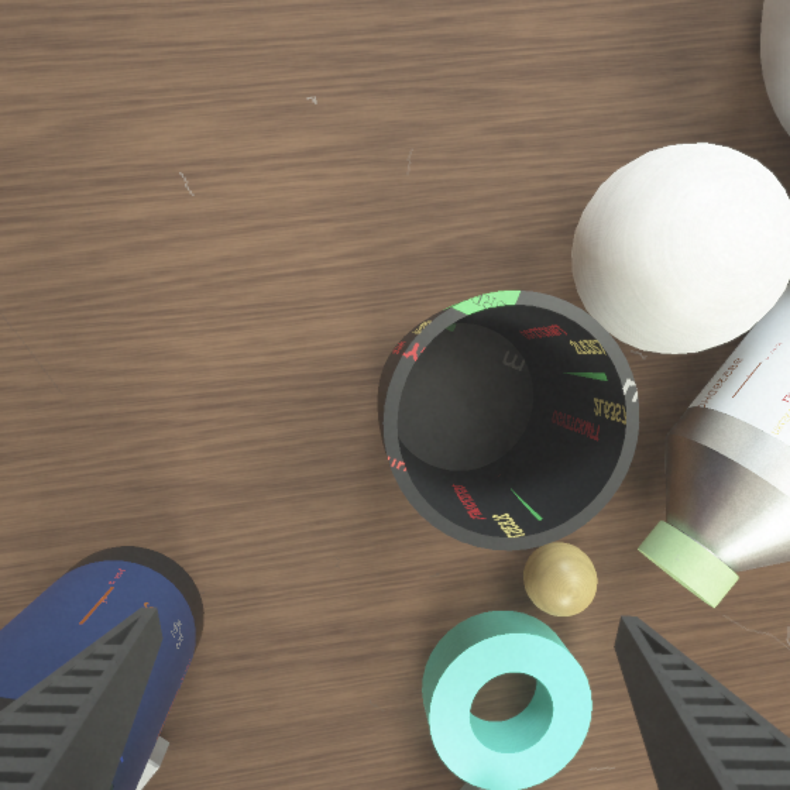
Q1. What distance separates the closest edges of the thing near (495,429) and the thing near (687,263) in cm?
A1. 1.6 cm

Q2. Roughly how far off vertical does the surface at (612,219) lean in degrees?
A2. 26 deg

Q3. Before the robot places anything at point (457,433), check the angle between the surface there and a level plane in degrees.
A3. 0 deg

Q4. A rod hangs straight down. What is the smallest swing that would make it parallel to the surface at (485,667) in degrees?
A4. 90 deg

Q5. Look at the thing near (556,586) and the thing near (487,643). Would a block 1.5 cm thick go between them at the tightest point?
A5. no

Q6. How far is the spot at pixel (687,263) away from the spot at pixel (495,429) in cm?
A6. 8.9 cm

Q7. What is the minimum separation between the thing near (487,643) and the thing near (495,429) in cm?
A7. 5.4 cm

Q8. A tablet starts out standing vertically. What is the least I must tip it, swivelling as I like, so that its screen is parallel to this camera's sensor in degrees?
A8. 82 deg

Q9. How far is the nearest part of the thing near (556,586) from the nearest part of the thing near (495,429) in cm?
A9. 3.1 cm

